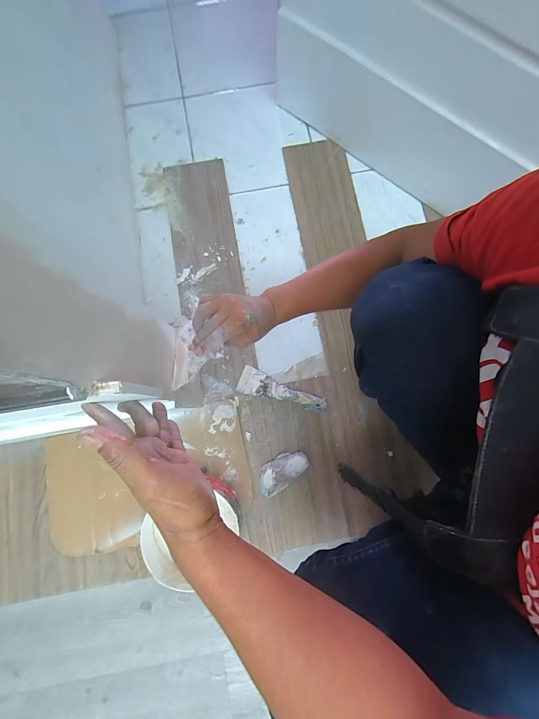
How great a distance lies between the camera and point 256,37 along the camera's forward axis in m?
0.832

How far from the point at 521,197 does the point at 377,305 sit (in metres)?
0.142

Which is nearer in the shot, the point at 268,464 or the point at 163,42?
the point at 268,464

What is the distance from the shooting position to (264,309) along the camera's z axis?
0.450m

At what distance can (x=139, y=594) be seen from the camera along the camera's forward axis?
1.868 feet

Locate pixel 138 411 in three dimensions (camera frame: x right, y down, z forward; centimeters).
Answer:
(-14.1, 5.6, 31.6)

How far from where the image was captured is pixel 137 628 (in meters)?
0.560

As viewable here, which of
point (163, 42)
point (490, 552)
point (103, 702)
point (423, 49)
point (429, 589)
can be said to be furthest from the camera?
point (163, 42)

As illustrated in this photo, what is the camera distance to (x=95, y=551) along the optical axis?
1.892 feet

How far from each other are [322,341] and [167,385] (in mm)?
360

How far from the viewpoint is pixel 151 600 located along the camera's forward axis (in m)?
0.565

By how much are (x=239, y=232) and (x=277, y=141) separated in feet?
0.857

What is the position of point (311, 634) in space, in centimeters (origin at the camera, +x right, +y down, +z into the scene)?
(3.0, 19.4, 20.7)

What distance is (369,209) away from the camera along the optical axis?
71.2 centimetres

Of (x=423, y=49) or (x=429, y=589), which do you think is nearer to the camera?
(x=429, y=589)

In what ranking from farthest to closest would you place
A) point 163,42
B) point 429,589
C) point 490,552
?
point 163,42 → point 429,589 → point 490,552

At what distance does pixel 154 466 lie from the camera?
223 millimetres

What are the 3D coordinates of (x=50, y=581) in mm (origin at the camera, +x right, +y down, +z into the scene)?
(-428, 433, 572)

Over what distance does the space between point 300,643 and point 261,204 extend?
765 millimetres

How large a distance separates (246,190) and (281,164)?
0.362 ft

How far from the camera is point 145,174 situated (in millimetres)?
714

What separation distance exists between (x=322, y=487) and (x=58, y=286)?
1.865 feet

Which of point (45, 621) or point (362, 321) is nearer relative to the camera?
point (362, 321)
